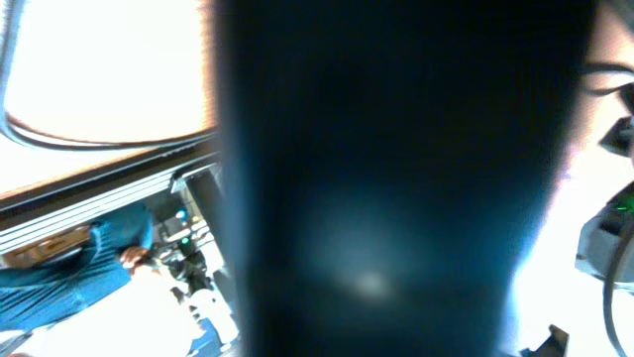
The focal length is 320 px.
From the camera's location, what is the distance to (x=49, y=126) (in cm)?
15.1

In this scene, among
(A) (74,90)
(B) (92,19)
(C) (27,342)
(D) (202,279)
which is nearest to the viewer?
(B) (92,19)

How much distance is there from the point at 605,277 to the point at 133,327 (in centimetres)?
142.0

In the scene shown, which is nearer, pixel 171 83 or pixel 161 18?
pixel 161 18

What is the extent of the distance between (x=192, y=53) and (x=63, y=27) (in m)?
0.055

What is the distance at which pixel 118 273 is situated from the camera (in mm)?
1049

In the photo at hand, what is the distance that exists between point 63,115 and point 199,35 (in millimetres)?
75

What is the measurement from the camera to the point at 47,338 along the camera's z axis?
1.085 meters

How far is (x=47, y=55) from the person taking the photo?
112mm

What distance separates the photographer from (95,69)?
0.131m

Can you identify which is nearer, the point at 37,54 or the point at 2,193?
the point at 37,54

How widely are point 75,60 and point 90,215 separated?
186 millimetres

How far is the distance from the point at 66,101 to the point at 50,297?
3.831 ft

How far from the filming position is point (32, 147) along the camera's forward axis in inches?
6.30

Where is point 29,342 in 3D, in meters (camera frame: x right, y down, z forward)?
(-0.972, 0.547, 1.072)

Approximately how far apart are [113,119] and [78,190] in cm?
8.5

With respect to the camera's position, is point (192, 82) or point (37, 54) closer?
point (37, 54)

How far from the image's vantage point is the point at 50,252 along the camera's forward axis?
3.419 feet

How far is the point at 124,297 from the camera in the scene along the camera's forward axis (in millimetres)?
1125

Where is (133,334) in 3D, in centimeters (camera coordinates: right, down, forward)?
(-70.7, 59.0, 121.4)

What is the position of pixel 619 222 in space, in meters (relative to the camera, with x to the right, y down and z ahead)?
(0.194, 0.028, 0.205)

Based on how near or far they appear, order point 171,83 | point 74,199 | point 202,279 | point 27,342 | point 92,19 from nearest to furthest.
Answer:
point 92,19, point 171,83, point 74,199, point 202,279, point 27,342

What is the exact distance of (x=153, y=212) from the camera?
108.1 cm
